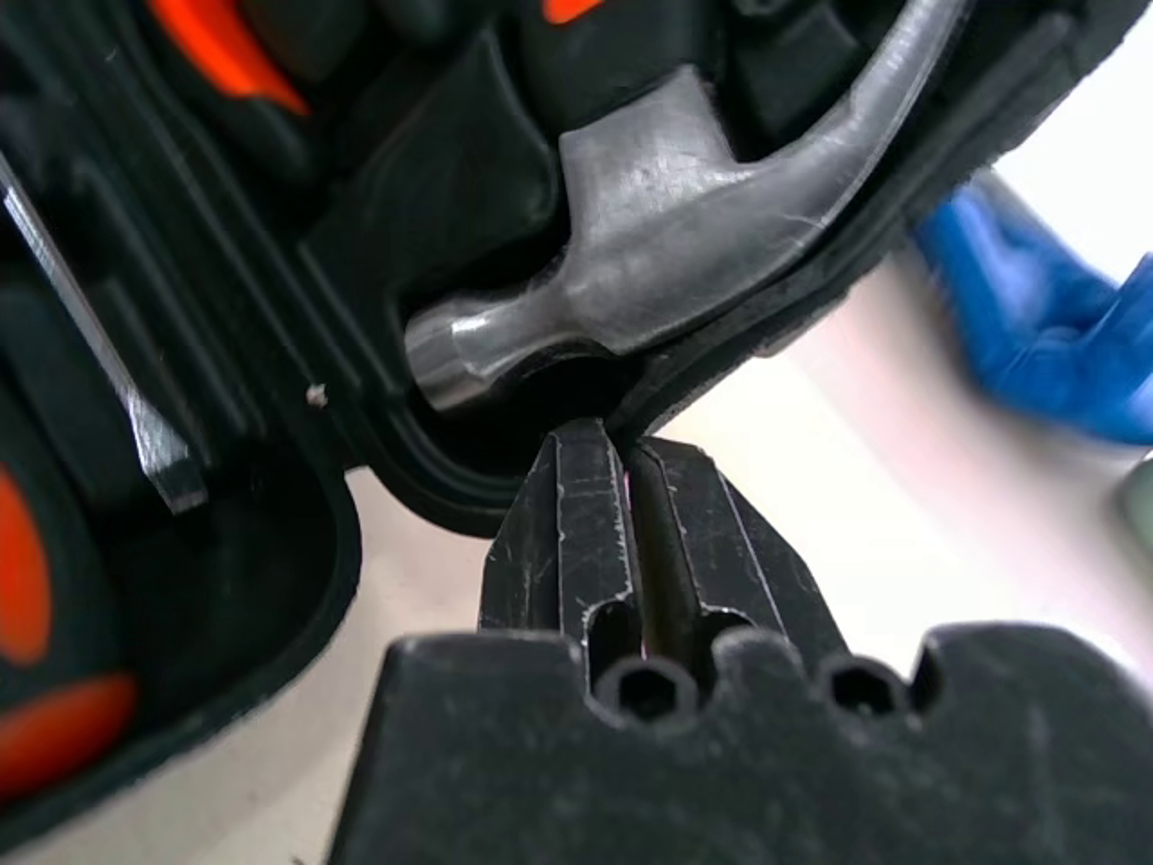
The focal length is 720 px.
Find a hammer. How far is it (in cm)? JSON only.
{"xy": [719, 215], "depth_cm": 9.7}
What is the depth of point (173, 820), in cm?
11.5
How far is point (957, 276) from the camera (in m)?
0.36
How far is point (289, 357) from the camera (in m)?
0.12
